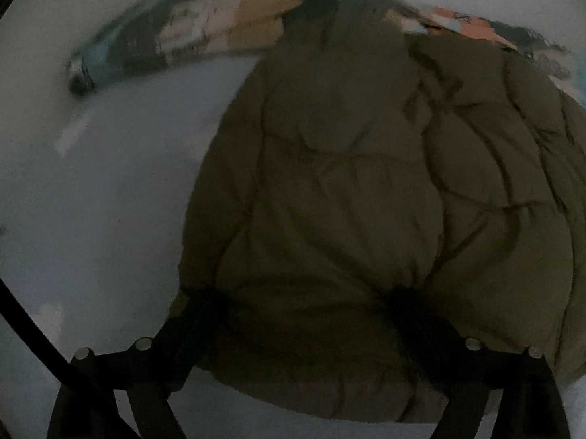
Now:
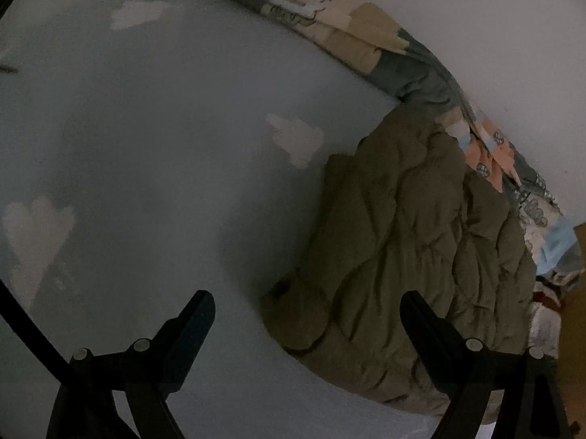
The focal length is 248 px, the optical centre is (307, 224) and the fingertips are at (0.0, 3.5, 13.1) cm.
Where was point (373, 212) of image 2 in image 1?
[225, 166]
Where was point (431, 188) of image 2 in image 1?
[315, 78]
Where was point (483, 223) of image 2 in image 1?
[469, 85]
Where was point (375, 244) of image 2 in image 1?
[237, 206]
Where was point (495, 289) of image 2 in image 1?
[538, 165]
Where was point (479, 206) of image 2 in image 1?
[451, 67]
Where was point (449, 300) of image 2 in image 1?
[436, 228]
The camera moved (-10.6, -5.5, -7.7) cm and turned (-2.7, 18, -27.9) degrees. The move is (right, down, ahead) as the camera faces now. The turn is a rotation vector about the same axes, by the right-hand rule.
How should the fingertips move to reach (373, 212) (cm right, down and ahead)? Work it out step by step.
Match in image 1: (225, 166)
Lens distortion: small
Without the rotation = (225, 166) rotated by (2.7, -18, 27.9) degrees = (176, 86)
Shift in x = 176 − 373 = -197 px
Pixels from centre = 176 − 307 = -131 px
Depth = (focal length × move right − pixels from centre × move ahead) ÷ shift = (248 × (-10.6) − (-131) × (-7.7)) ÷ (-197) = (-2628.8 − 1008.7) ÷ (-197) = -3637.5 ÷ (-197) = 18.5 cm
Right of the camera = (x − centre x) × depth ÷ focal length = (373 − 307) × 18.5 ÷ 248 = 4.9 cm
Down from the camera = (y − centre y) × depth ÷ focal length = (212 − 224) × 18.5 ÷ 248 = -0.9 cm
From the fingertips = (right, down, depth) − fingertips = (4.9, -0.9, 18.5) − (0.0, 3.5, 13.1) = (4.9, -4.4, 5.4) cm
Between the fingers? no
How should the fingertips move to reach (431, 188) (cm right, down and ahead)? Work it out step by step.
Match in image 1: (315, 78)
Lens distortion: large, but it has little effect on this depth
Without the rotation = (315, 78) rotated by (2.7, -18, 27.9) degrees = (311, 66)
Shift in y = 66 − 188 = -122 px
Pixels from centre = 66 − 224 = -158 px
Depth = (focal length × move down − pixels from centre × move ahead) ÷ shift = (248 × (-5.5) − (-158) × (-7.7)) ÷ (-122) = (-1364 − 1216.6) ÷ (-122) = -2580.6 ÷ (-122) = 21.2 cm
Right of the camera ≈ 11.7 cm
Down from the camera ≈ -3.4 cm
From the fingertips = (right, down, depth) − fingertips = (11.7, -3.4, 21.2) − (0.0, 3.5, 13.1) = (11.7, -6.9, 8.1) cm
Between the fingers? no
